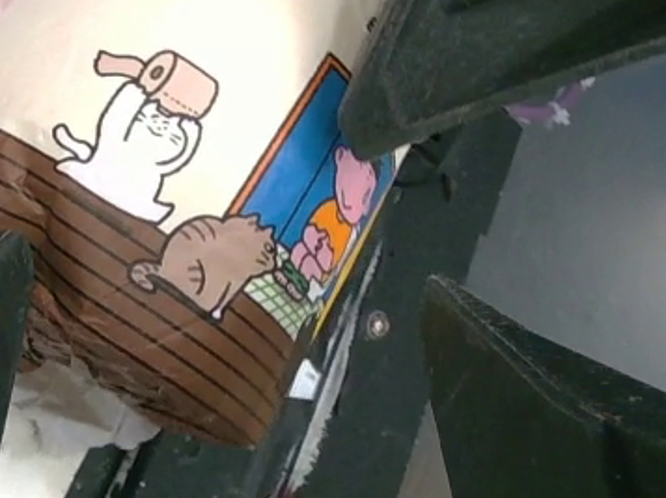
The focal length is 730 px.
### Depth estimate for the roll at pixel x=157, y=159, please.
About 14.9 centimetres.

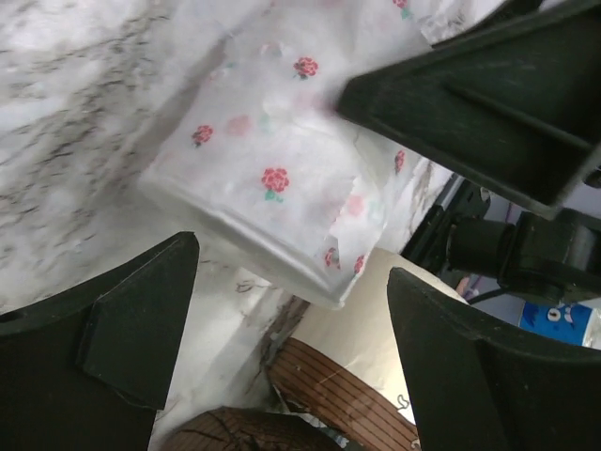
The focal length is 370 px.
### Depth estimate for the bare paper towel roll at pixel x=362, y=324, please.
About 22.5 centimetres.

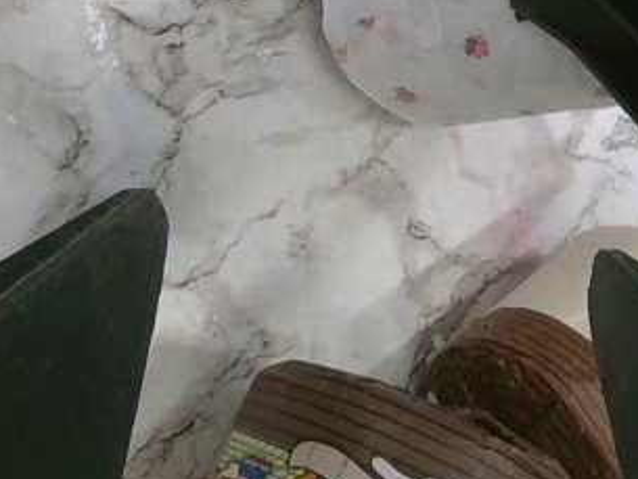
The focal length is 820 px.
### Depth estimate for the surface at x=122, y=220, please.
About 13.9 centimetres.

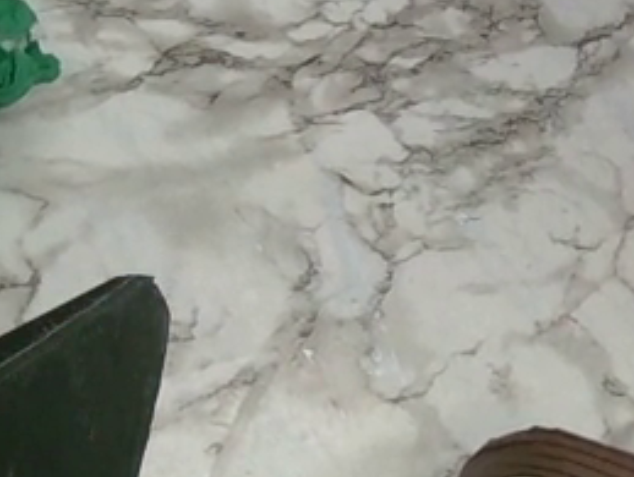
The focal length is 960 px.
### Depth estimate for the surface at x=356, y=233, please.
About 40.3 centimetres.

